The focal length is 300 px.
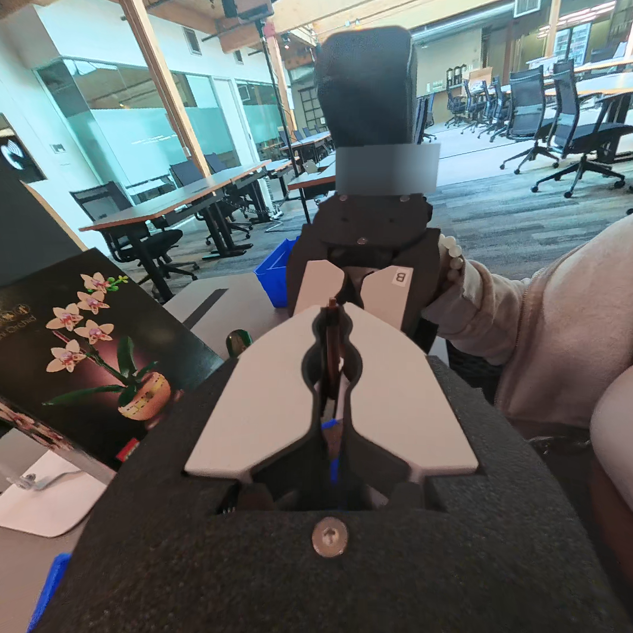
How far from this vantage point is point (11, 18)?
4.08 meters

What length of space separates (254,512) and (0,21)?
6730 mm

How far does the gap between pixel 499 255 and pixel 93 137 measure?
5754 millimetres

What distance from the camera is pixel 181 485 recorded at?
2.42 inches

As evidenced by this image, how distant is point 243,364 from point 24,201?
513mm

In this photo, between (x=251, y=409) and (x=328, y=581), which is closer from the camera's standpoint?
(x=328, y=581)

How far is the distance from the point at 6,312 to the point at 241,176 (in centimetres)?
335.7

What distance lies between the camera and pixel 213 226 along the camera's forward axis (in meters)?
3.40

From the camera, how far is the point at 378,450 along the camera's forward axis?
0.215 ft

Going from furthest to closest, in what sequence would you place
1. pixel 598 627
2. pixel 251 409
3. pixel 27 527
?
pixel 27 527, pixel 251 409, pixel 598 627

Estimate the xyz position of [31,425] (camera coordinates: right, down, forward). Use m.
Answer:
(-0.281, 0.109, 0.309)

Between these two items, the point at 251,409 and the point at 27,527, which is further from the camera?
the point at 27,527

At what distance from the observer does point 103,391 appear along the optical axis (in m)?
0.34

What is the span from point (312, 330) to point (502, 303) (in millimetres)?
287

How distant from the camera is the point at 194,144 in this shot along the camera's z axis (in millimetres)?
4377

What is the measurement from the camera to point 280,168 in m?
4.29

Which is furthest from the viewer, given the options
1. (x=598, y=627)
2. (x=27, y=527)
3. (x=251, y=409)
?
(x=27, y=527)

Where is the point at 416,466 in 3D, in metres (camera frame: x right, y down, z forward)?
(0.022, 0.032, 0.062)

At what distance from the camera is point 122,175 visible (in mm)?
5024

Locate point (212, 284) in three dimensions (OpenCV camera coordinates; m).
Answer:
(-0.316, -0.096, 0.956)

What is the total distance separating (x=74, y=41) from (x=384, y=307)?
644.8 centimetres

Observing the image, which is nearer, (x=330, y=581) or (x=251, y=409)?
(x=330, y=581)

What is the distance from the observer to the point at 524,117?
3414 mm
